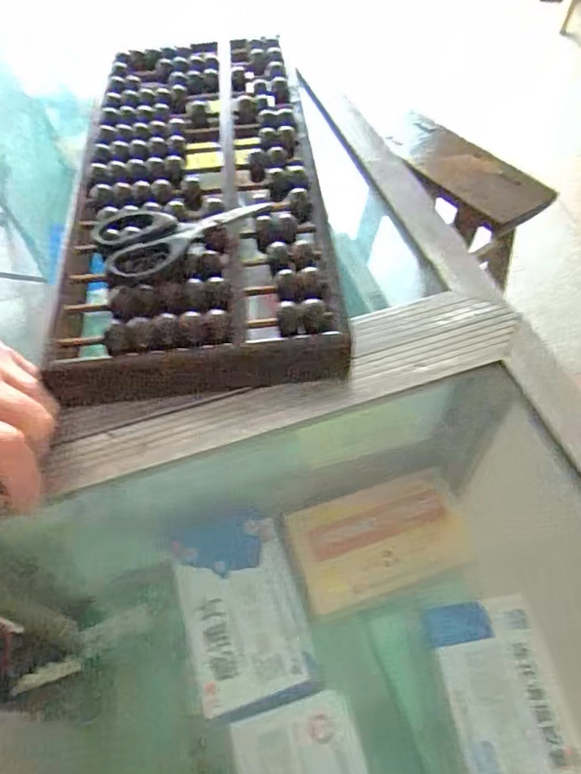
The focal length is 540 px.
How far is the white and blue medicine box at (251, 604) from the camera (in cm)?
41.2
